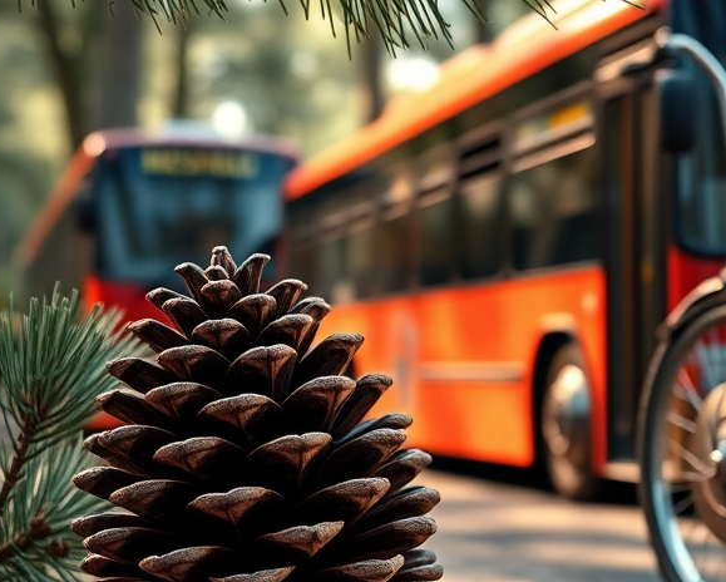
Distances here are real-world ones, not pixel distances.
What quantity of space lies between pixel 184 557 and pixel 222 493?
0.12 metres

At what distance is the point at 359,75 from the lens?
2451 centimetres

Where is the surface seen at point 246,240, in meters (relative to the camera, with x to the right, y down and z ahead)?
(-1.19, -0.52, 15.10)

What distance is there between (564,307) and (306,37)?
3326 cm

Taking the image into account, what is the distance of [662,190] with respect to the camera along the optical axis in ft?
25.4

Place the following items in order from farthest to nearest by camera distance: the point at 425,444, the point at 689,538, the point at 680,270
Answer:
1. the point at 425,444
2. the point at 680,270
3. the point at 689,538

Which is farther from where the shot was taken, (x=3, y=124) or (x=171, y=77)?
(x=3, y=124)

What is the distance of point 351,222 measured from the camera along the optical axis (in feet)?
44.1

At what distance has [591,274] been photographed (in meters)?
8.49

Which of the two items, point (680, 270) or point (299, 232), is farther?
point (299, 232)

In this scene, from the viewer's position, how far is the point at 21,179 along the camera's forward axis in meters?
55.1

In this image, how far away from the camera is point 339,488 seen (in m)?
2.34

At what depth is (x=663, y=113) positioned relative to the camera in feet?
21.4

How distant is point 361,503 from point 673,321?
1915 mm

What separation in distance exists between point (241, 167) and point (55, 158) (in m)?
43.4

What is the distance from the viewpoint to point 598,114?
8.46 m

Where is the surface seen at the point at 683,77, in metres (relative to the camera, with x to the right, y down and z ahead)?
(1.51, -1.01, 6.91)

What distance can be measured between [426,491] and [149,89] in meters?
39.7

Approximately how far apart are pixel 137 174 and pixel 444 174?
195 inches

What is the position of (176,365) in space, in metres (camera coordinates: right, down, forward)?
(-0.30, 0.12, 2.36)

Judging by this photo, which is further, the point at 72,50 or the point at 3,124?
the point at 3,124

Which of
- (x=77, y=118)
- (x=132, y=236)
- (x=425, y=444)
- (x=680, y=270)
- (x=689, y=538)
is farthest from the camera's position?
(x=77, y=118)

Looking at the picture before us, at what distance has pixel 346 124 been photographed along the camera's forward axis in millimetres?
54583
